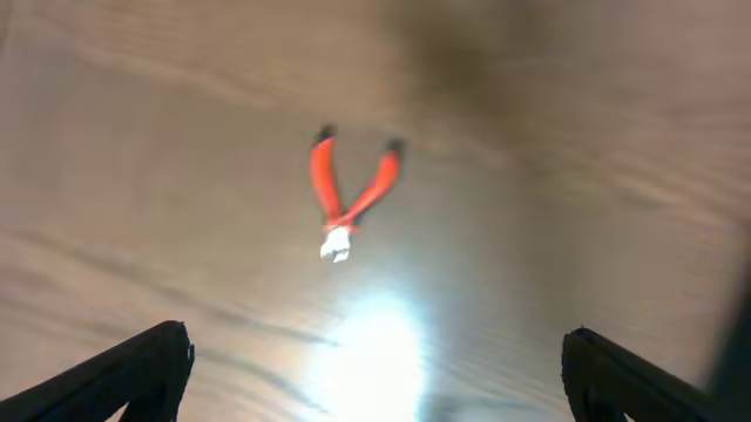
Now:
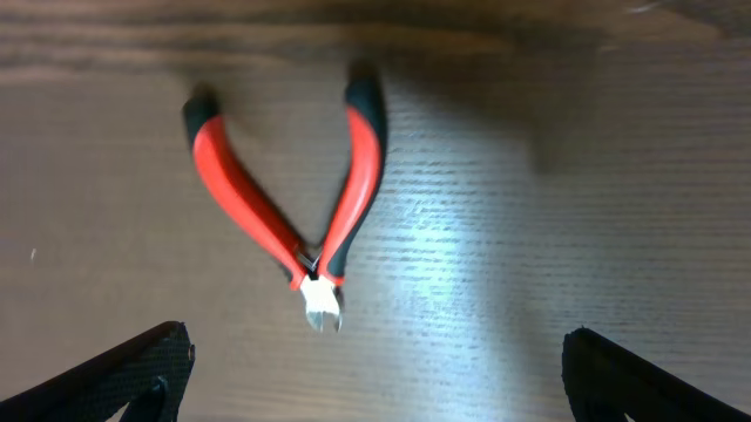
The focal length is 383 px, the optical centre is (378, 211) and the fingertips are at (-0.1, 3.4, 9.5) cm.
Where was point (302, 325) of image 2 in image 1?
[318, 255]
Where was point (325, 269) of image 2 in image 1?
[347, 220]
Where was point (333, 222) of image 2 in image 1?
[361, 197]
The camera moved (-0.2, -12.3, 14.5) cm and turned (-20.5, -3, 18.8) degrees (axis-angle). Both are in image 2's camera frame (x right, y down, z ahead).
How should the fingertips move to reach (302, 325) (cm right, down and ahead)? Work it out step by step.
Same point in image 1: (318, 255)
Lens distortion: small
Without the rotation = (318, 255) rotated by (20.5, 3, -18.8) degrees = (332, 133)
Parallax in y = 133 - 325 = -192 px
Pixels from centre = 133 - 211 = -78 px
Depth = (focal length * move down - pixels from centre * move ahead) / parallax = (383 * (-12.3) - (-78) * 14.5) / (-192) = (-4710.9 - (-1131)) / (-192) = -3579.9 / (-192) = 18.6 cm
Right of the camera = (x - centre x) * depth / focal length = (302 - 378) * 18.6 / 383 = -3.7 cm
Down from the camera = (y - centre y) * depth / focal length = (325 - 211) * 18.6 / 383 = 5.5 cm
Offset = (right, down, depth) - fingertips = (-3.7, 5.5, 18.6) - (-0.1, 3.4, 9.5) = (-3.6, 2.1, 9.1) cm
Would the fingertips close on that exact spot? no
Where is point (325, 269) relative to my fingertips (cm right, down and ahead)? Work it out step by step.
Same point in image 1: (347, 220)
Lens distortion: small
Without the rotation = (347, 220) rotated by (20.5, 3, -18.8) degrees = (347, 88)
Parallax in y = 88 - 269 = -181 px
Pixels from centre = 88 - 211 = -123 px
Depth = (focal length * move down - pixels from centre * move ahead) / parallax = (383 * (-12.3) - (-123) * 14.5) / (-181) = (-4710.9 - (-1783.5)) / (-181) = -2927.4 / (-181) = 16.2 cm
Right of the camera = (x - centre x) * depth / focal length = (325 - 378) * 16.2 / 383 = -2.2 cm
Down from the camera = (y - centre y) * depth / focal length = (269 - 211) * 16.2 / 383 = 2.5 cm
Offset = (right, down, depth) - fingertips = (-2.2, 2.5, 16.2) - (-0.1, 3.4, 9.5) = (-2.1, -0.9, 6.7) cm
Would the fingertips close on that exact spot? no
